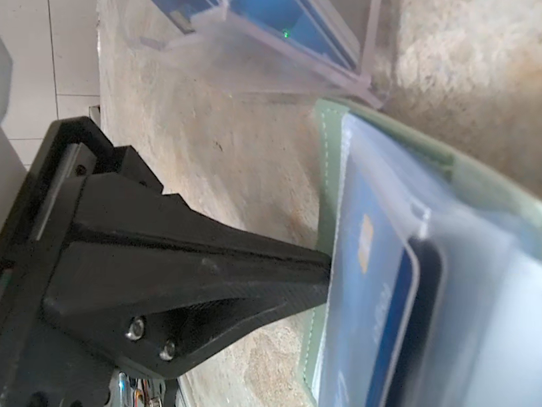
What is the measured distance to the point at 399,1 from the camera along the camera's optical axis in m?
0.112

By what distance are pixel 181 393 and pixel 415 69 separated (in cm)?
30.9

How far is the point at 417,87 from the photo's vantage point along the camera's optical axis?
0.358 feet

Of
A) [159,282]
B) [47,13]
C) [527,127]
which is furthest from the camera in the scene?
[47,13]

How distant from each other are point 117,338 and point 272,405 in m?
0.094

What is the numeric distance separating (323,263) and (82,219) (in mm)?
72

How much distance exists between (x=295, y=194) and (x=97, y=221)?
68mm

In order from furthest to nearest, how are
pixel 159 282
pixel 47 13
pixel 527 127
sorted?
pixel 47 13 → pixel 159 282 → pixel 527 127

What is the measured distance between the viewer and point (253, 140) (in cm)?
19.6

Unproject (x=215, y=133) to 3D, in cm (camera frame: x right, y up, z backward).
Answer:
(-2.8, 3.2, -23.6)

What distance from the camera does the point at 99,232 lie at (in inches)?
5.34

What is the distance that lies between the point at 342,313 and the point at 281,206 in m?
0.067

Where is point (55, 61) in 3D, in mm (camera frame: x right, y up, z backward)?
(-260, 161, -581)

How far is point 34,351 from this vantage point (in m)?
0.122

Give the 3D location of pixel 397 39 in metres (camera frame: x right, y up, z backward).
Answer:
(0.032, 0.039, -0.113)

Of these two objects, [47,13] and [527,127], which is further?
[47,13]

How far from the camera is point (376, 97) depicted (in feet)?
0.394

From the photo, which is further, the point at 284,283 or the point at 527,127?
the point at 284,283

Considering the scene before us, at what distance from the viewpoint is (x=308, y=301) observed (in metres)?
0.140

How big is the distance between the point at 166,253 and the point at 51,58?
20.99 inches

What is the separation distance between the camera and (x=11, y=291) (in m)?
0.129

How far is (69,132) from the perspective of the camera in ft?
0.555
